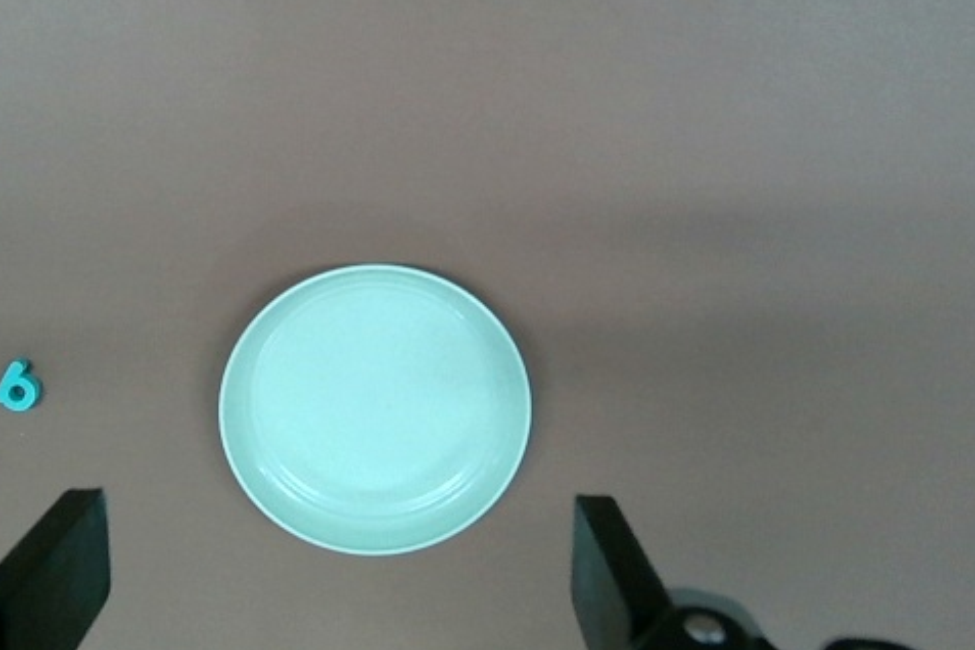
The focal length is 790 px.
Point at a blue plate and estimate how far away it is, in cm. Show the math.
Position in the image: (375, 413)
Opposite edges: (219, 410), (530, 410)
Size in pixels = 530 - 219 = 311 px
Physical size ≈ 19.7 cm
Distance from the camera = focal length × physical size / size in pixels = 790 × 19.7 / 311 = 50.0 cm
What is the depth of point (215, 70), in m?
0.48
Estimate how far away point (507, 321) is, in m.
0.52
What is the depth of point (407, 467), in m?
0.53
